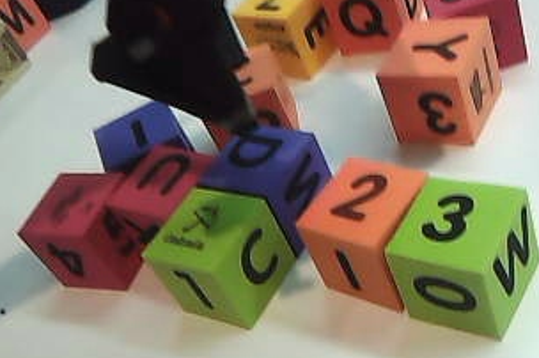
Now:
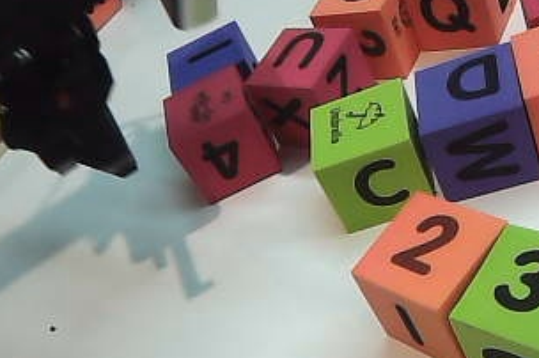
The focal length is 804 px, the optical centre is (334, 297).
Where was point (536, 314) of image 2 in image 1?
[458, 242]
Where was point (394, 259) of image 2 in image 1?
[333, 211]
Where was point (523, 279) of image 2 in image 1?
[445, 217]
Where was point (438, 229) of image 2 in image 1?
[370, 185]
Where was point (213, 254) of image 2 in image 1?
hidden
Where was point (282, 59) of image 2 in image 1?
hidden
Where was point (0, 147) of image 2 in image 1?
out of view
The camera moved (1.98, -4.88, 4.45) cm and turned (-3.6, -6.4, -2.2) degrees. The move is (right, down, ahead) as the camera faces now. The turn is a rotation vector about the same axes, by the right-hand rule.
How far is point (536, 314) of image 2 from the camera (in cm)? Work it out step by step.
Match in image 1: (458, 242)
Lens distortion: small
Corrected for the turn = (458, 242) rotated by (3.6, 6.4, 2.2) degrees = (556, 196)
Disparity in y = 196 - 314 = -118 px
Pixels from centre = 196 - 297 = -101 px
Depth = (focal length × move down - pixels from centre × move ahead) / disparity = (804 × (-4.88) - (-101) × 4.45) / (-118) = (-3923.52 - (-449.45)) / (-118) = -3474.07 / (-118) = 29.4 cm
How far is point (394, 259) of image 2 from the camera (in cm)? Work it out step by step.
Match in image 1: (333, 211)
Lens distortion: small
Corrected for the turn = (333, 211) rotated by (3.6, 6.4, 2.2) degrees = (428, 160)
Disparity in y = 160 - 259 = -99 px
Pixels from centre = 160 - 297 = -137 px
Depth = (focal length × move down - pixels from centre × move ahead) / disparity = (804 × (-4.88) - (-137) × 4.45) / (-99) = (-3923.52 - (-609.65)) / (-99) = -3313.87 / (-99) = 33.5 cm
